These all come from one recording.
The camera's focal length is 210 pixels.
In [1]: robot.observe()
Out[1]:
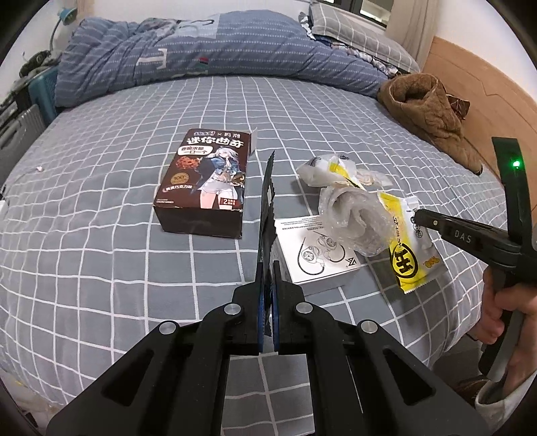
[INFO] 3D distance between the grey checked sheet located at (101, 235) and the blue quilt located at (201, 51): 27.8 inches
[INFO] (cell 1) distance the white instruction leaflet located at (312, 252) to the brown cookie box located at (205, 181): 4.9 inches
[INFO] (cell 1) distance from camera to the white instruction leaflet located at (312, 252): 7.1 inches
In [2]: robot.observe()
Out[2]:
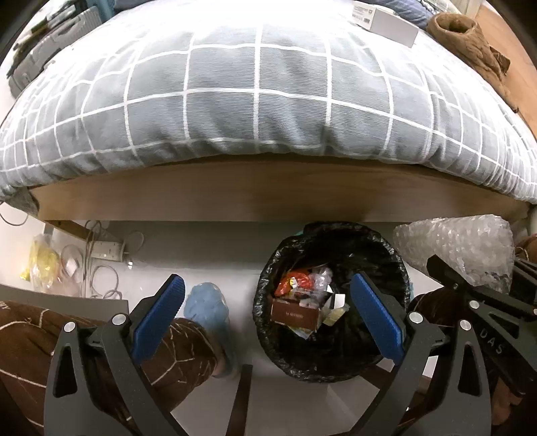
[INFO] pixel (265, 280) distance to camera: 12.1 inches
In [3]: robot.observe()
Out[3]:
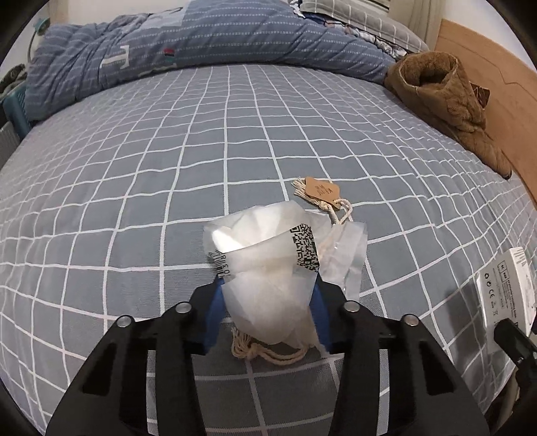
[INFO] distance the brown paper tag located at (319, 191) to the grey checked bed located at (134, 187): 7.0 inches
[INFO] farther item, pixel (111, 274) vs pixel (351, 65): Pixel (351, 65)
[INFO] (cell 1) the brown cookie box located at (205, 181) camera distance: 7.9 inches
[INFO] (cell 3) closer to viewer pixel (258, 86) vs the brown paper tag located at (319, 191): The brown paper tag located at (319, 191)
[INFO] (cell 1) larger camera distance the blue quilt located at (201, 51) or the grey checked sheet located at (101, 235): The blue quilt
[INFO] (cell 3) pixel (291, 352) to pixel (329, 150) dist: 8.3 inches
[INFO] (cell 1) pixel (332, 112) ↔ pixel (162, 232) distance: 21.5 inches
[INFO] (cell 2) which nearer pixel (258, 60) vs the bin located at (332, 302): Pixel (258, 60)
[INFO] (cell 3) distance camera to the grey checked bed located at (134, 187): 6.8 inches
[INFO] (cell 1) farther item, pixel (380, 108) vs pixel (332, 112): Pixel (380, 108)
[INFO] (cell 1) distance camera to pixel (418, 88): 18.6 inches
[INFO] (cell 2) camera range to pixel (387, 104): 4.4 inches
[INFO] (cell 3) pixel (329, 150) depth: 9.0 inches
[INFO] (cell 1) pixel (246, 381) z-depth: 5.3 inches
